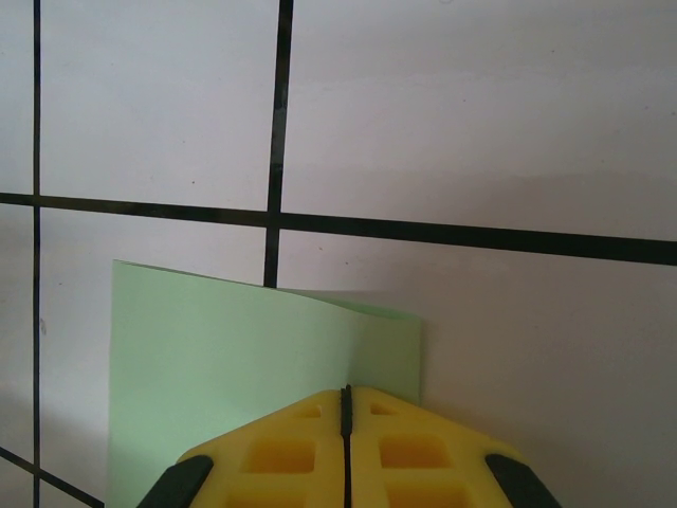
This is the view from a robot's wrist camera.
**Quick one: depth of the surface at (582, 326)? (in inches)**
Close to 2.9 inches.

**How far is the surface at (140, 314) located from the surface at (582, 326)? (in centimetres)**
I'd say 11.5 centimetres.

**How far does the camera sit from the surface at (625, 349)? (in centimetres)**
Maybe 7.2 centimetres.

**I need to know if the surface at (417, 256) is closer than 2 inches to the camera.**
No

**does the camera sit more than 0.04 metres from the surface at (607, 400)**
Yes

